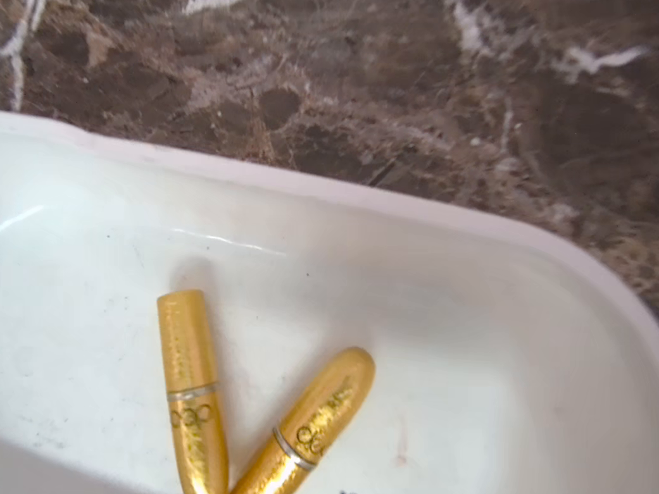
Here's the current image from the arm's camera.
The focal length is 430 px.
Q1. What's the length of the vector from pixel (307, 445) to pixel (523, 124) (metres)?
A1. 0.137

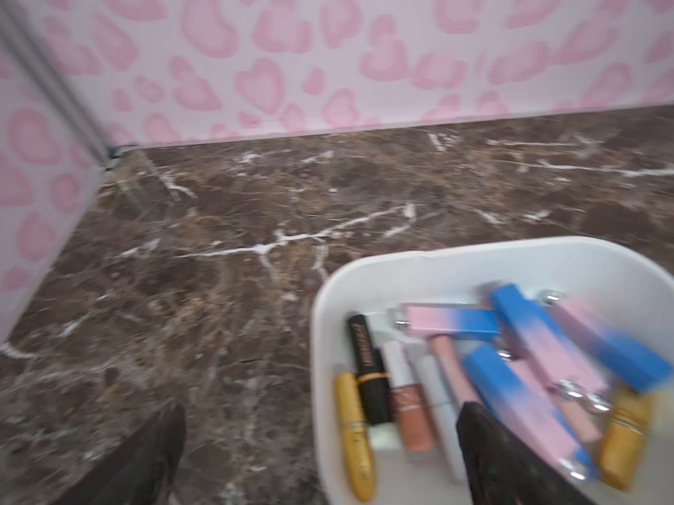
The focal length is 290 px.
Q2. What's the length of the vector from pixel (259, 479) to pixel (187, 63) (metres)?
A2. 0.470

